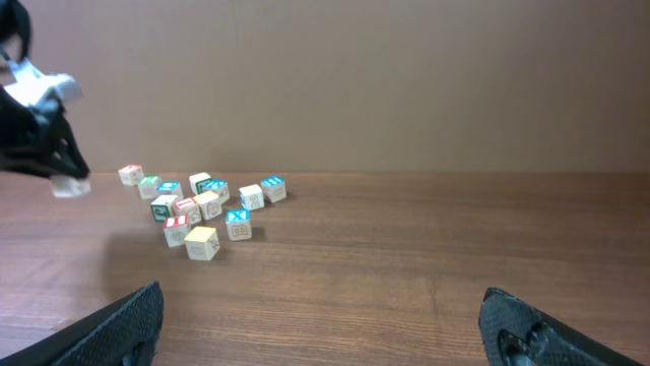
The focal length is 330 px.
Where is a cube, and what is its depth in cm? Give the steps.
Pixel: (201, 239)
Edges: (185, 243), (218, 243)
Apparent span = 218 - 185 = 33 px
Real span ≈ 4.0 cm
Depth = focal length · real span / apparent span = 330 · 4.0 / 33 = 40.0 cm
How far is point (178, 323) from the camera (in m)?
0.318
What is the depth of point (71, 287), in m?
0.372
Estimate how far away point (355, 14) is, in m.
0.511
